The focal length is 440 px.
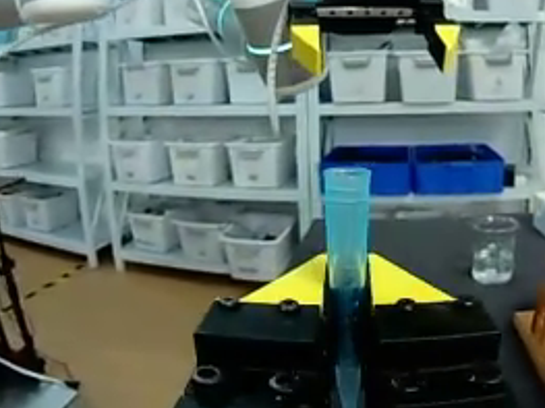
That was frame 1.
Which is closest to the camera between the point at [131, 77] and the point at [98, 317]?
the point at [98, 317]
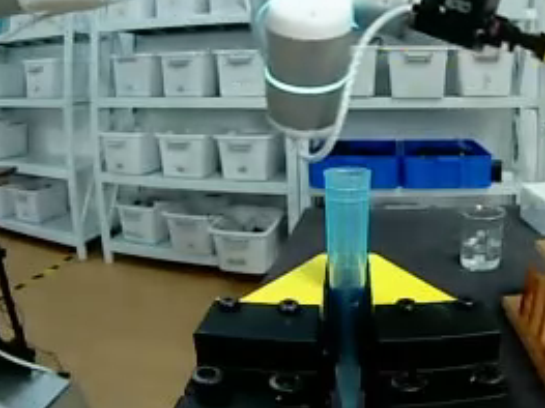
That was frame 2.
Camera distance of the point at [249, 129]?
~255 cm
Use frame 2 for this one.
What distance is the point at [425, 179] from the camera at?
~188 cm
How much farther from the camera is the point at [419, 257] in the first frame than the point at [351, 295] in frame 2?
57 cm
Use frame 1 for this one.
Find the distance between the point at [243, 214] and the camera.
~247 cm
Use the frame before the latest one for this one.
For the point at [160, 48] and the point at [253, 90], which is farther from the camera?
the point at [160, 48]
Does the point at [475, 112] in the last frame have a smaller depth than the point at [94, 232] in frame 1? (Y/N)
Y
